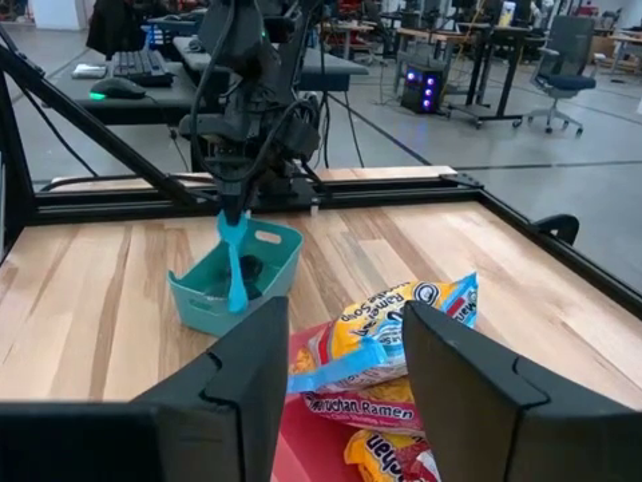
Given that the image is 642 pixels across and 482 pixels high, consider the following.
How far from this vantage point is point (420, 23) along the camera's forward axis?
489.6 centimetres

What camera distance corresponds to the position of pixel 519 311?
514mm

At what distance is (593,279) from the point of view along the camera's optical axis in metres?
0.577

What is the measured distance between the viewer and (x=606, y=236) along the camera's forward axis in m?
2.648

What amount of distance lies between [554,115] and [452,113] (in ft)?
3.571

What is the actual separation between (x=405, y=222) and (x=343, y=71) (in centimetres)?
66.0

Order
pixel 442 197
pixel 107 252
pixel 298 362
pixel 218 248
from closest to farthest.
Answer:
pixel 298 362 < pixel 218 248 < pixel 107 252 < pixel 442 197

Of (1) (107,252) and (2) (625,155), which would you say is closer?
(1) (107,252)

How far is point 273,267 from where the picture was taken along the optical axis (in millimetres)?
525

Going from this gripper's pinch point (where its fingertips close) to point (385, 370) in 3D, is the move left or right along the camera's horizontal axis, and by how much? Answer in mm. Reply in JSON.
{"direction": "right", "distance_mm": 34}

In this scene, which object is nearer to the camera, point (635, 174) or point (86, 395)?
point (86, 395)

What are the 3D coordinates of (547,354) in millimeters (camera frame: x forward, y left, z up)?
(453, -233, -116)

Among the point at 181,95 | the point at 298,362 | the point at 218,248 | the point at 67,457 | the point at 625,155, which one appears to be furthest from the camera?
the point at 625,155

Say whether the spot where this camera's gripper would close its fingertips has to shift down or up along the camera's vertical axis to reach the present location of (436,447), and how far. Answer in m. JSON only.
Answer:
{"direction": "down", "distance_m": 0.021}

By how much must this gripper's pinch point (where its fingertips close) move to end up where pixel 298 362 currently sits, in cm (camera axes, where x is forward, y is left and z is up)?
(23.1, 2.5, -7.6)

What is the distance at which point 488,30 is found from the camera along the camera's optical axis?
429.7cm

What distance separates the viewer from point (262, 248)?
1.728 ft

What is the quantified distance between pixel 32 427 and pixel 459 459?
6.7 centimetres

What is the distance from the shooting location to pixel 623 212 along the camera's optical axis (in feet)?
9.736

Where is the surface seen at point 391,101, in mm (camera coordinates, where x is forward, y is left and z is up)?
(5355, -852, 1707)

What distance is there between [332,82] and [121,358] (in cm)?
99.3

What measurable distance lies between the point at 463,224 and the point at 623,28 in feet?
20.857

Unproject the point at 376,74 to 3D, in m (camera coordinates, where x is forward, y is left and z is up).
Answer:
(5.801, -0.729, 2.206)

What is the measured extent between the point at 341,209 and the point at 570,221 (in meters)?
0.350

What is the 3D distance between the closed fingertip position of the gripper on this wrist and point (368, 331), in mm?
175

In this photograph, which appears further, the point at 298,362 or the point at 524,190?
the point at 524,190

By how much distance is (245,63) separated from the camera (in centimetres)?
42.7
